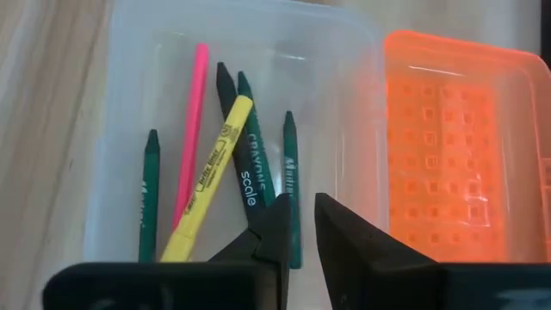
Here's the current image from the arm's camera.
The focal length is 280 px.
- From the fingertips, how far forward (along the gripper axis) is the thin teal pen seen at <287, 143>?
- 6.2 centimeters ahead.
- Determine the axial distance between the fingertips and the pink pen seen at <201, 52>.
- About 7.2 centimeters.
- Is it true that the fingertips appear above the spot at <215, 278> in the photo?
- Yes.
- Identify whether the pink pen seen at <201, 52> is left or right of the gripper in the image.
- The pink pen seen at <201, 52>? left.
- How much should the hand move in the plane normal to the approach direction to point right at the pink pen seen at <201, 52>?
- The gripper should go 5.2 centimeters to the left and 5.6 centimeters up.
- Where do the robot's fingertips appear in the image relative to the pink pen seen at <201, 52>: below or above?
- In the image, the robot's fingertips are below the pink pen seen at <201, 52>.
